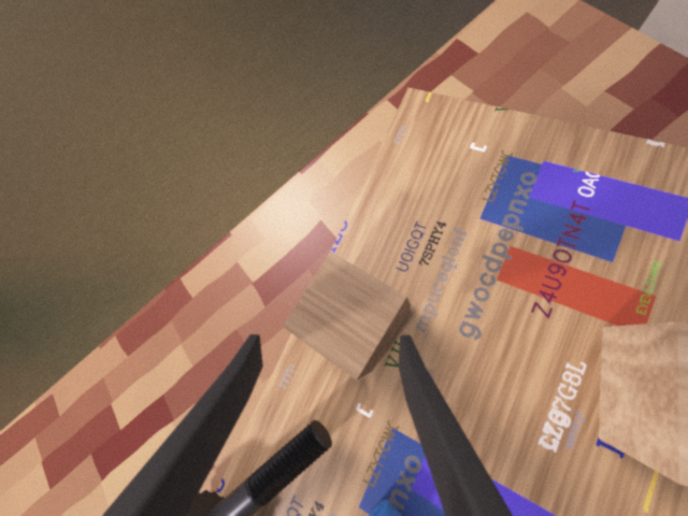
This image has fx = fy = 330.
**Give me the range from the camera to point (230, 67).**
The depth is 122.1 cm.

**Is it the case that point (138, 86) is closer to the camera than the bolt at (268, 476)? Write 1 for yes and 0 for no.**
0

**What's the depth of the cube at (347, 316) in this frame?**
I'd say 15.2 cm.

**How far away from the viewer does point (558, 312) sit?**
I'd estimate 17.0 cm.

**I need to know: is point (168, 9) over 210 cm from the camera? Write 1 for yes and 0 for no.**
0

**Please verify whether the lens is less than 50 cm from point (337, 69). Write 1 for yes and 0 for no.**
0

